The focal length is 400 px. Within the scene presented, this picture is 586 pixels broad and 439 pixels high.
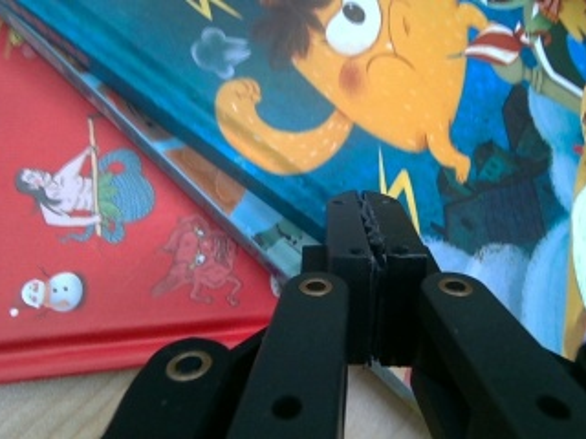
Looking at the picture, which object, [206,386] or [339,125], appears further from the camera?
[339,125]

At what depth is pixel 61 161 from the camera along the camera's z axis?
113 millimetres

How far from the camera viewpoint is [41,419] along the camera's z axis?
10.4 cm

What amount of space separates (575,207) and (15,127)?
0.18 meters

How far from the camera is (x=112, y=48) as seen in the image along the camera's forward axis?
4.26 inches

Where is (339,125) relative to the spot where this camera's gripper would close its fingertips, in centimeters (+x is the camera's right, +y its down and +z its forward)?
(-0.3, -3.1, 0.9)

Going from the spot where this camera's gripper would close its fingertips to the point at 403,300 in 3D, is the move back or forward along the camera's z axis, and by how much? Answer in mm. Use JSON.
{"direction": "back", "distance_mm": 33}

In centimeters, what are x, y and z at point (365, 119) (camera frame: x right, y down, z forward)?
(2.3, -3.1, 12.3)

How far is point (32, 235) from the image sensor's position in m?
0.11

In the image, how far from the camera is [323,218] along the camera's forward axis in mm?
110

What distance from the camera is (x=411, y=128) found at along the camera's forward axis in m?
0.13

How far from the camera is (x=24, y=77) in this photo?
118 mm

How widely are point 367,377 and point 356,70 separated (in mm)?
101

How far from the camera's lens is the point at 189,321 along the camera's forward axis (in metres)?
0.11

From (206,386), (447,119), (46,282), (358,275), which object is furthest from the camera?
(447,119)

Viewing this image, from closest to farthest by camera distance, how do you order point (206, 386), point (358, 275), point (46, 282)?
point (206, 386) < point (358, 275) < point (46, 282)

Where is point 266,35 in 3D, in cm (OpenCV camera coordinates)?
(-0.8, -5.6, 12.2)

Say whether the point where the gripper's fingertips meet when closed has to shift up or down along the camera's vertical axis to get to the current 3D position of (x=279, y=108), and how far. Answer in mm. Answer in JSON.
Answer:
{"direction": "up", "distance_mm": 34}

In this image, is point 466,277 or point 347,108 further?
point 347,108

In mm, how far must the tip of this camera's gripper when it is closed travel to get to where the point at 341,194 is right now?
10

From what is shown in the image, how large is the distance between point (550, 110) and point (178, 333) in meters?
0.16

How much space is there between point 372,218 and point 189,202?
5.7 cm

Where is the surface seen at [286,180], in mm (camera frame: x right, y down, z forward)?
(-2, -11, 110)

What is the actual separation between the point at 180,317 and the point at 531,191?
0.12 m

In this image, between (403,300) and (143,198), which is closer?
(403,300)

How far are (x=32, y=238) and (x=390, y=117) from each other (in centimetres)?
10.7

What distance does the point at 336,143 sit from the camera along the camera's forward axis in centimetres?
11.8
